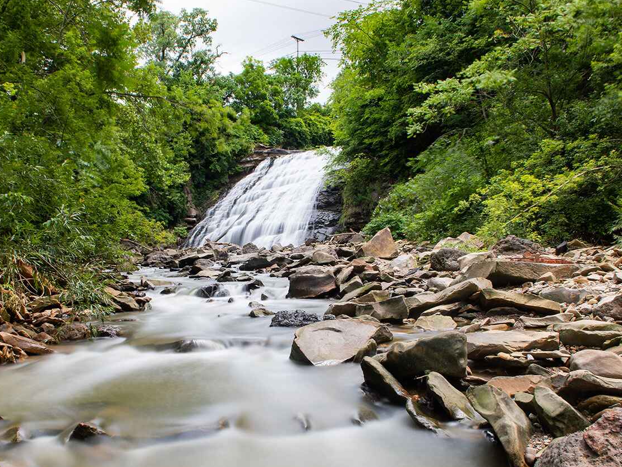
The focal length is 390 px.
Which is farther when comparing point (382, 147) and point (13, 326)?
point (382, 147)

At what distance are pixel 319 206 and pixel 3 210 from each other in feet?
50.7

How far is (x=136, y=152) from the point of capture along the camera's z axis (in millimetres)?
11848

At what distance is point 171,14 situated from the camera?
114 ft

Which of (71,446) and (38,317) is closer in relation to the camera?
(71,446)

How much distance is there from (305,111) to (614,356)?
1595 inches

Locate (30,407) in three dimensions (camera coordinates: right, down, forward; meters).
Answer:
(-2.11, 1.30, 2.89)

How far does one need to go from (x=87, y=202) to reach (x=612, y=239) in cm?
875

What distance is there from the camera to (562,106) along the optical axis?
28.8 feet

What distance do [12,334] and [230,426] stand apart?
2996 mm

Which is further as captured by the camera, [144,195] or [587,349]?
[144,195]

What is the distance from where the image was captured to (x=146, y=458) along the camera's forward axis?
226cm

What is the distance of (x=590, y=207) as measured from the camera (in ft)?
23.9

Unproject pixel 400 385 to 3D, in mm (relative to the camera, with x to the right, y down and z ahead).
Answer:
(635, 1085, 2836)

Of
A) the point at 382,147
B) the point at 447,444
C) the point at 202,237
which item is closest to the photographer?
the point at 447,444

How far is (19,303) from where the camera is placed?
445 cm

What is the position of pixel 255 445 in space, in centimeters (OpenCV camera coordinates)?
(-35, 133, 247)

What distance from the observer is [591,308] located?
372cm

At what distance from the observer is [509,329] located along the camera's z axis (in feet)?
12.4

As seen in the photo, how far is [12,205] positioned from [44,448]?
10.3 feet

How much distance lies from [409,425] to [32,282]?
5.01 meters

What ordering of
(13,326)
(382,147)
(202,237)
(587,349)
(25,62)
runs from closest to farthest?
(587,349), (13,326), (25,62), (382,147), (202,237)

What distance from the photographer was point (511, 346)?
2990 millimetres
